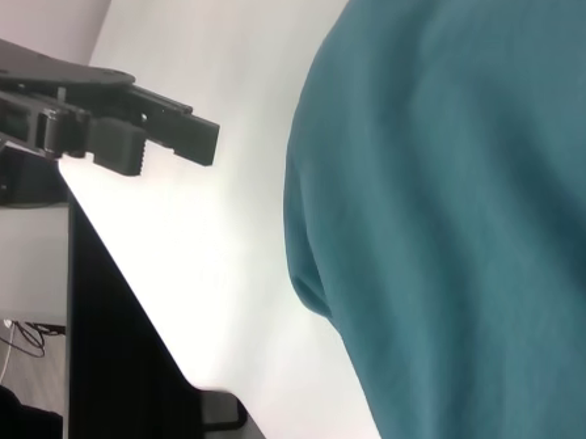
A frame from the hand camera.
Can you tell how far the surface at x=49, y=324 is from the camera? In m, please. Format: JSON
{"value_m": 2.319}
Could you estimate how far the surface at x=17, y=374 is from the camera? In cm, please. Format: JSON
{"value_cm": 314.7}
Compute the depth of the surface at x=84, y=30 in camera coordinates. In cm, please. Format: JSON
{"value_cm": 80.8}
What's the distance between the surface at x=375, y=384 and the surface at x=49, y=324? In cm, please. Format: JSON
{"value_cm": 220.6}
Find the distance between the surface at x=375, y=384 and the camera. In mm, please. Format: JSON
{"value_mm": 250}
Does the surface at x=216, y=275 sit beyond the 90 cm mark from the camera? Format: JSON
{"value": false}
